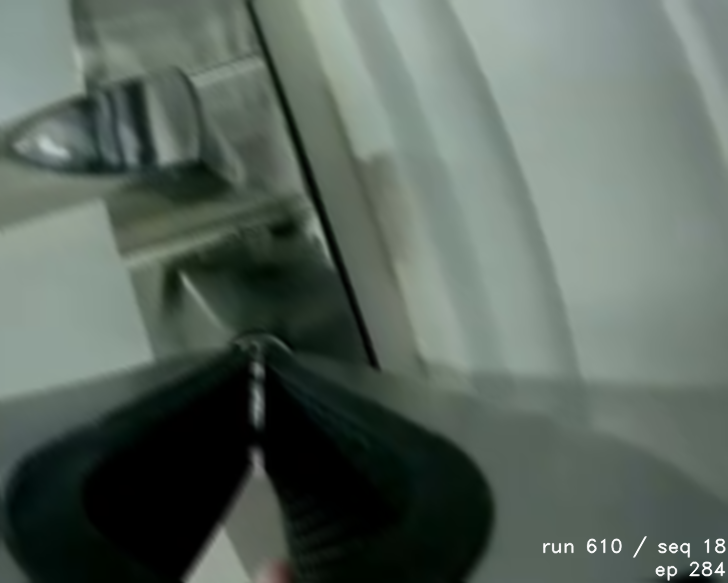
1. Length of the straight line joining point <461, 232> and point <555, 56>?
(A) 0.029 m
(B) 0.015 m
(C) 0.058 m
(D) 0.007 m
(C)
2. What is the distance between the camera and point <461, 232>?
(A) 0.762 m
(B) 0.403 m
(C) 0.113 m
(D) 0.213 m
(C)
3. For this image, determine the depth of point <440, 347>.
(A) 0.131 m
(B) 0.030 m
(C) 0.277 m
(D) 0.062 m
(A)
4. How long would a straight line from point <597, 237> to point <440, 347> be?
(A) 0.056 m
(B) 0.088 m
(A)
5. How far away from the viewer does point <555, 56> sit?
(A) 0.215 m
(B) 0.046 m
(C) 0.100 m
(C)
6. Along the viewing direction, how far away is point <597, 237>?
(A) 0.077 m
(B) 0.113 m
(B)
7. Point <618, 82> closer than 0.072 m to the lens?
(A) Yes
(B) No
(B)
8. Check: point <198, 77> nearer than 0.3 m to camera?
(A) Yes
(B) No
(A)
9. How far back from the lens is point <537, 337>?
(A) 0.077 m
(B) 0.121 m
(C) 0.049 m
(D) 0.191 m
(B)
